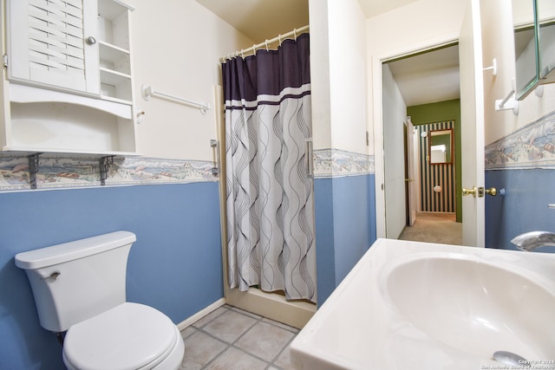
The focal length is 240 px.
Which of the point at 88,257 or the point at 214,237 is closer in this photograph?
the point at 88,257

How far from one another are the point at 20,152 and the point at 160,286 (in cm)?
100

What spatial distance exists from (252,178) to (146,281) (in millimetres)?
968

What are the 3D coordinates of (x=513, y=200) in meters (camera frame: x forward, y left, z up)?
(1.08, -1.07, -0.07)

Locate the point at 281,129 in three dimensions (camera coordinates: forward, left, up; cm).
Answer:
(173, -3, 40)

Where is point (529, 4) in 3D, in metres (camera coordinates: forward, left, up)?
(0.73, -0.76, 0.55)

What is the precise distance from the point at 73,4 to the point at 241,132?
1.08 metres

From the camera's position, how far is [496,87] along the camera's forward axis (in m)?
1.33

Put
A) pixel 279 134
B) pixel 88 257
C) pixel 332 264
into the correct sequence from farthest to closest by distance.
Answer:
pixel 279 134, pixel 332 264, pixel 88 257

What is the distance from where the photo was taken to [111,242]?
45.2 inches

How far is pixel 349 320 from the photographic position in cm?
43

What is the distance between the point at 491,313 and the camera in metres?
0.63

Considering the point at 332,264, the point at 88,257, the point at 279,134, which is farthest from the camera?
the point at 279,134

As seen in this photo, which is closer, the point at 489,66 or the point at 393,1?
the point at 489,66

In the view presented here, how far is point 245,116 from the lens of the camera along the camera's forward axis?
72.6 inches

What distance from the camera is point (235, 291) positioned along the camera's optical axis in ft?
6.34

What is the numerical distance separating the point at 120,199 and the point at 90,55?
717mm

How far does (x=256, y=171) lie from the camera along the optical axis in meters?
1.86

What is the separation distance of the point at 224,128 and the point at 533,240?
72.0 inches

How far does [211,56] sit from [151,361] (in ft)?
6.38

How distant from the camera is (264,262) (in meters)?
1.80

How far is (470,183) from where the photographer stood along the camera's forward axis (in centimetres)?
139

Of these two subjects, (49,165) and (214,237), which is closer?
(49,165)
